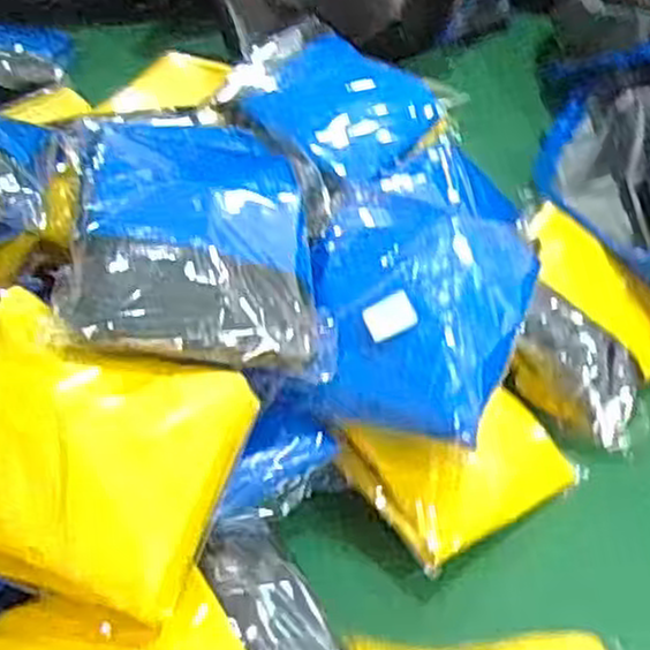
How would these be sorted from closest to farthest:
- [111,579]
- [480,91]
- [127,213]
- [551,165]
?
[111,579] → [127,213] → [551,165] → [480,91]

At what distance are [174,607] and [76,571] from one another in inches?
2.83

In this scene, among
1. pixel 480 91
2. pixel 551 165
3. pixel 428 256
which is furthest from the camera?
pixel 480 91

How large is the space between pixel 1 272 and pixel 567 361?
0.54 meters

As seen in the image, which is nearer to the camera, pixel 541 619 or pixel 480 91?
pixel 541 619

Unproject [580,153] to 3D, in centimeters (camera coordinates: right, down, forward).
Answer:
(36.5, -24.5, 132.2)

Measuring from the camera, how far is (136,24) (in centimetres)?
164.8

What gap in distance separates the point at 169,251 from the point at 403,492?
275 mm

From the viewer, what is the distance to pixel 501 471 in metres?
0.80

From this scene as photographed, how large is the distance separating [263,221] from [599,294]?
38.6 cm

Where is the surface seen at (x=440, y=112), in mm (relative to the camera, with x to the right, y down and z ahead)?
(147, -271, 1169)

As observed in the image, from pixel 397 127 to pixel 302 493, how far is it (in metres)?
0.56

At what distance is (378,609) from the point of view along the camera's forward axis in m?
0.72

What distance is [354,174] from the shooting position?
41.49 inches

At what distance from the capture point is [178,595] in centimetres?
63.4

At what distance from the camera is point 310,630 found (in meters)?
0.65

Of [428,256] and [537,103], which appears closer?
[428,256]

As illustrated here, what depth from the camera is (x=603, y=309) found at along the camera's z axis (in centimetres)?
94.8

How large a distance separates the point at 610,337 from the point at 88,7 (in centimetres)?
119.6

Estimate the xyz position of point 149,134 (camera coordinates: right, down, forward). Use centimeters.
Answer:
(-16.8, -18.2, 86.7)

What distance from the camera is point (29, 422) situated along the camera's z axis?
645mm

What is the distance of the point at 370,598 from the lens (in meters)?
0.72

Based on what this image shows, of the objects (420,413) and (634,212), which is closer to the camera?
(420,413)
